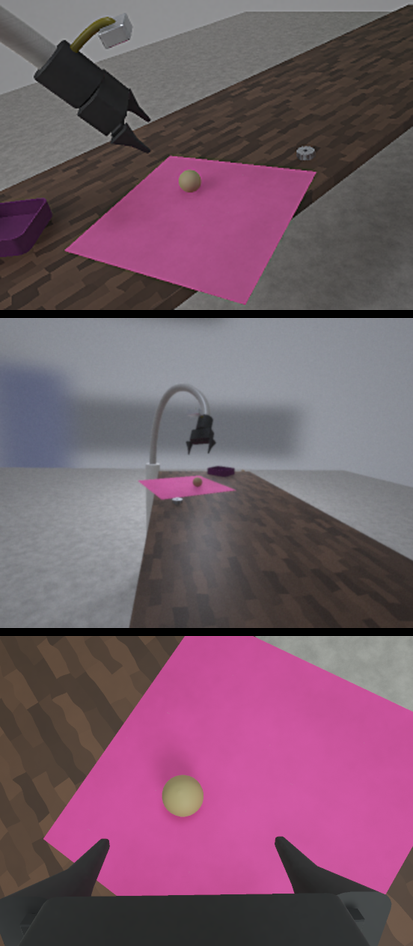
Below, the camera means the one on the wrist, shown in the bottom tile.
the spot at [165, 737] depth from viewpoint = 32.9 centimeters
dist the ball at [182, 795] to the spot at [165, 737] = 9.2 centimeters
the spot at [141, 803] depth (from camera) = 31.8 centimeters
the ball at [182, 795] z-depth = 27.2 centimeters
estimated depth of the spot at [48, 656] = 36.5 centimeters
